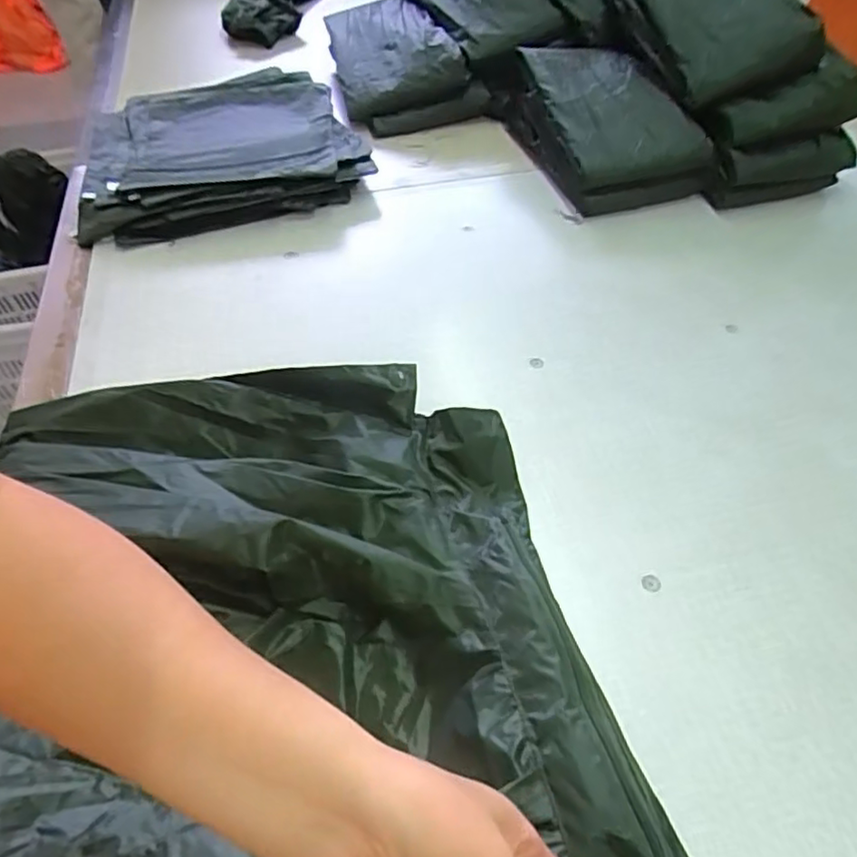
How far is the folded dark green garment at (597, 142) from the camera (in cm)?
86.0
